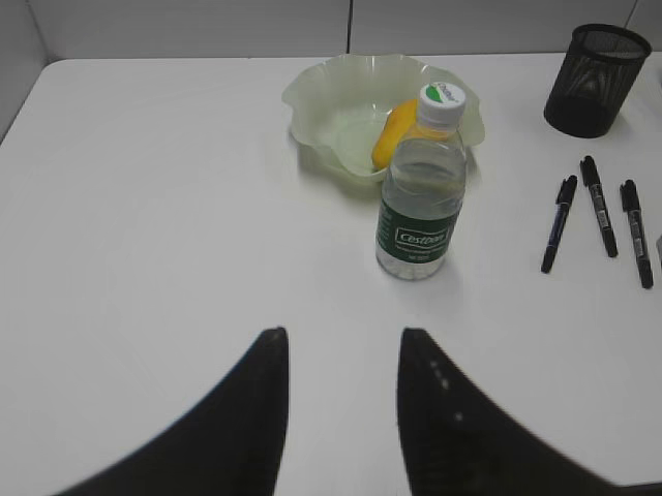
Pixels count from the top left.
> Raising the minimum range of a depth filter until one of the smooth yellow-orange mango or the bottle at pixel column 426, row 175 is dropped, which goes first? Answer in JSON.
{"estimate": "the bottle"}
> Suppose a laser rangefinder on the camera measures both. Which reflection returns sooner, the smooth yellow-orange mango or the bottle at pixel column 426, row 175? Answer in JSON.
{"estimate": "the bottle"}
